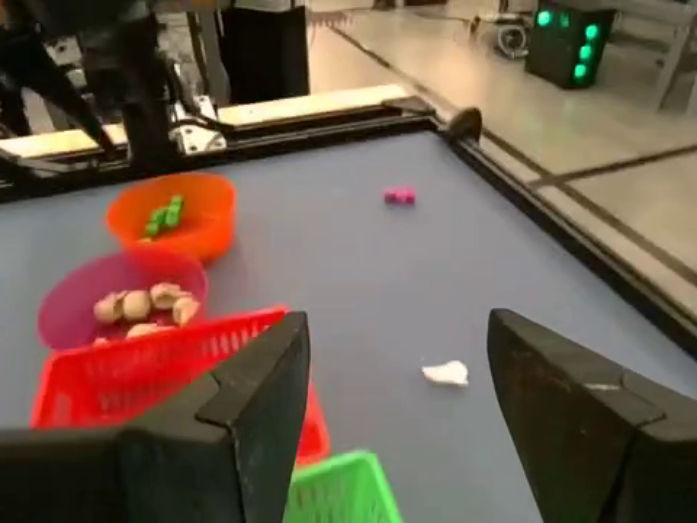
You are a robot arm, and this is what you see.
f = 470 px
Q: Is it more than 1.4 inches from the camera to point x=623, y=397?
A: yes
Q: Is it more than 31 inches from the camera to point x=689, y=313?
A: no
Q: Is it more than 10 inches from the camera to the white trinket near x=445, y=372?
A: yes
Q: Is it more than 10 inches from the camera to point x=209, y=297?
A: yes
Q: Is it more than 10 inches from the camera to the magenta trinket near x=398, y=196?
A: yes
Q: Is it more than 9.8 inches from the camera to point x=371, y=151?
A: yes
